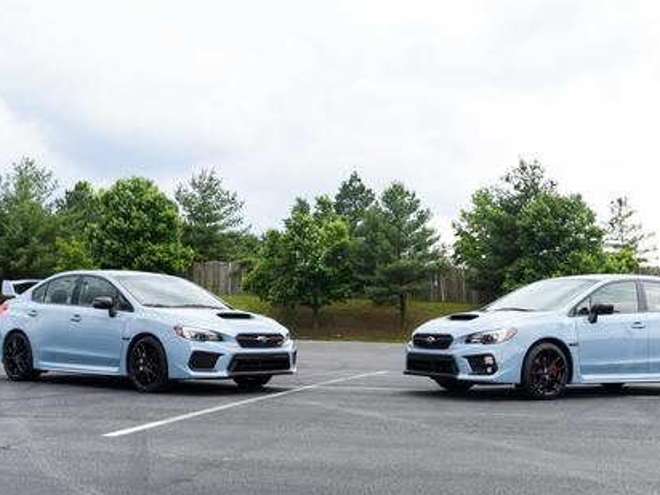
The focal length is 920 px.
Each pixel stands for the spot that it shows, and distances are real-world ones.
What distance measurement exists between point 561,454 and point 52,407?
595cm

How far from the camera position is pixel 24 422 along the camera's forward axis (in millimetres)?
9349

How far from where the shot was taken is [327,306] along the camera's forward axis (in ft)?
175

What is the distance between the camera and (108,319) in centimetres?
1244

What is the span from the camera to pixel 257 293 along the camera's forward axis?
170 feet

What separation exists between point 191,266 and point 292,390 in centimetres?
4991

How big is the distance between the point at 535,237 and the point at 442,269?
5487mm

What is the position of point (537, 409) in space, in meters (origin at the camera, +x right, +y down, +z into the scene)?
(2.37, 1.85, 10.39)

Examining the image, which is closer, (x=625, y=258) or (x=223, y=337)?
(x=223, y=337)

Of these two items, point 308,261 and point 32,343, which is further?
point 308,261

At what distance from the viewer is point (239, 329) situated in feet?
38.7

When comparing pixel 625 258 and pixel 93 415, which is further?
pixel 625 258

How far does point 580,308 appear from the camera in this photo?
38.3ft

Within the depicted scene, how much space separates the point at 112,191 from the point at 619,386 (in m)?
49.6

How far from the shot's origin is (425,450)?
755 centimetres

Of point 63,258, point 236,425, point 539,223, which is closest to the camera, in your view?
point 236,425

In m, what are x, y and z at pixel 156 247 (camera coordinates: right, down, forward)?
(-10.59, 0.01, 56.35)

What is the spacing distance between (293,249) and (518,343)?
38.9 meters

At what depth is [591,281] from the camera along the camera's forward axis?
40.3 feet

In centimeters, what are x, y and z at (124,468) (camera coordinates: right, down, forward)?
(-151, 163, 677)

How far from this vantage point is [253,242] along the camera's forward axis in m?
72.5

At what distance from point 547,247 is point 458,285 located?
9.17m

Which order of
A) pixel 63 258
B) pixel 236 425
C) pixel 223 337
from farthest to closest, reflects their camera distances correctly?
pixel 63 258
pixel 223 337
pixel 236 425
